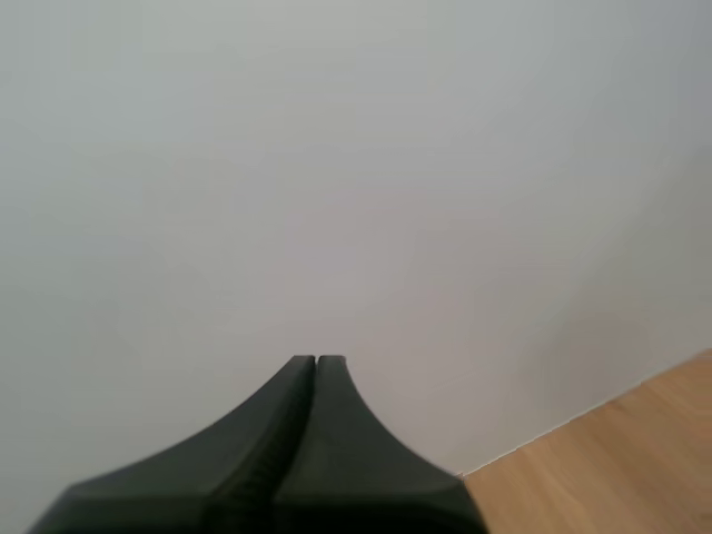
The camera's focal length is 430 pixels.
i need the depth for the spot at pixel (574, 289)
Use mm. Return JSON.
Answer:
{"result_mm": 415}
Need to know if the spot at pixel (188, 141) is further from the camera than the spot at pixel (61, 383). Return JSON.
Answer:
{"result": false}
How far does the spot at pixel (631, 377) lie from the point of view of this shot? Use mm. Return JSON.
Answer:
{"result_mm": 521}
